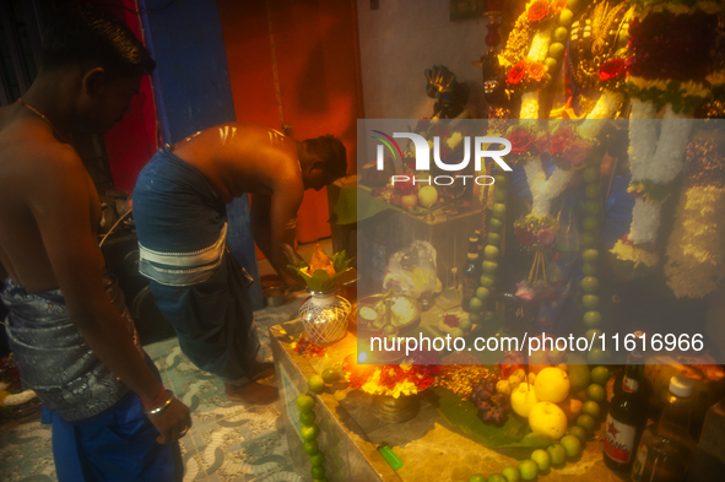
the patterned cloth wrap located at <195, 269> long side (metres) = 0.957
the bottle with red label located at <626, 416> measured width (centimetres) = 8.3
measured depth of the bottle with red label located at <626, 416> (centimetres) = 111.3
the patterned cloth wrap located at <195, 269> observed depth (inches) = 76.9
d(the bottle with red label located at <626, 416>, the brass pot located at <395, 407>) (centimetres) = 53.3
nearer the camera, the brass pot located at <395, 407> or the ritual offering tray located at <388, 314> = brass pot
